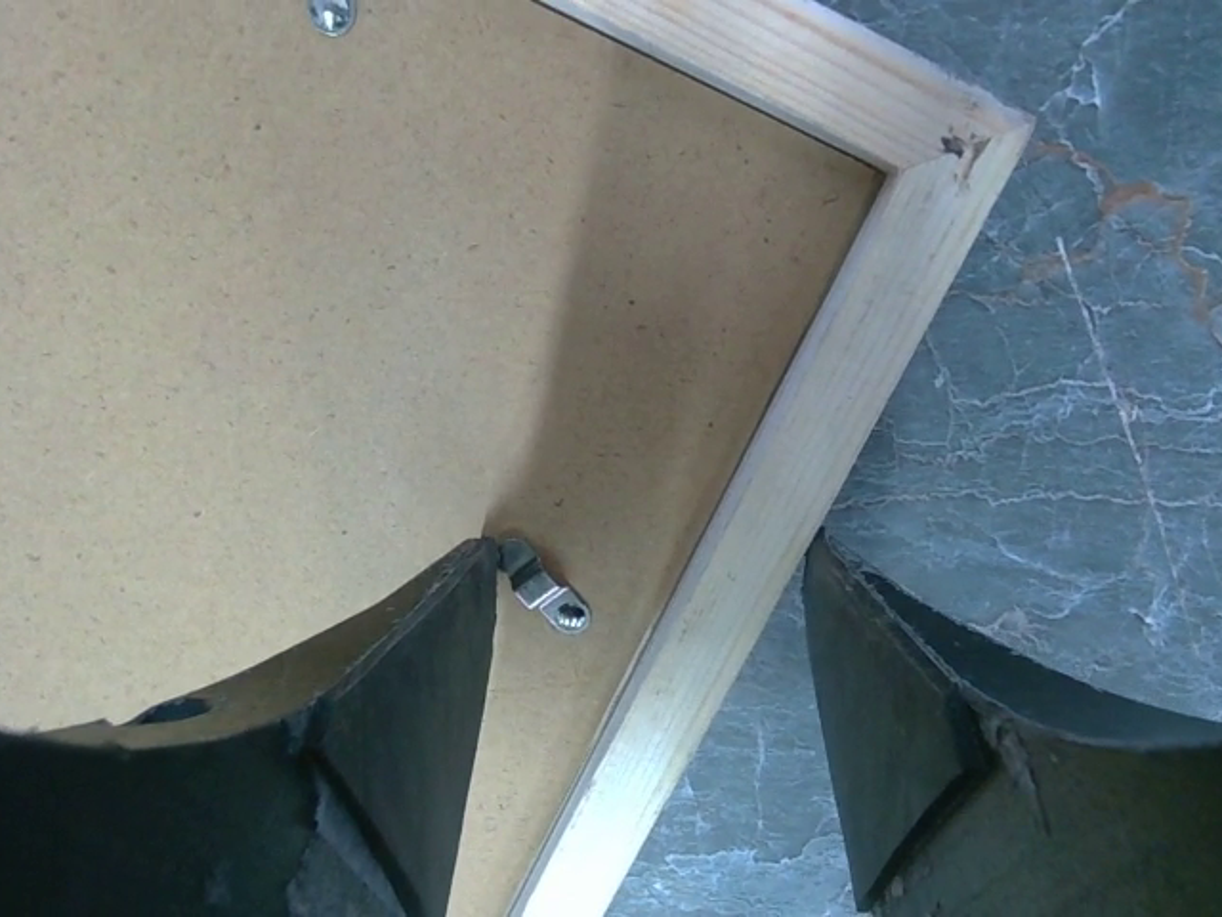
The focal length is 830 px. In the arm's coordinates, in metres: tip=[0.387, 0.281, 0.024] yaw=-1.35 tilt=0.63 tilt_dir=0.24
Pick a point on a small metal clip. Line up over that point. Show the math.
Small metal clip: at (541, 591)
Spot straight below the gripper: (650, 542)
Error right in the picture ≈ -0.021 m
Error up in the picture ≈ -0.010 m
Picture right, in the arm's axes = (cos(yaw), sin(yaw)) = (cos(-1.35), sin(-1.35)) = (0.219, -0.976)
Picture up, in the arm's axes = (-sin(yaw), cos(yaw)) = (0.976, 0.219)
Move = error right · picture right + error up · picture up = -0.021 · (0.219, -0.976) + (-0.010) · (0.976, 0.219) = (-0.014, 0.018) m
New position = tip + move = (0.387, 0.281) + (-0.014, 0.018) = (0.373, 0.299) m
Length of the move = √((-0.014)² + 0.018²) = 0.023 m
Lined up already (within 0.02 m)? 0.023 ≥ 0.02, so no
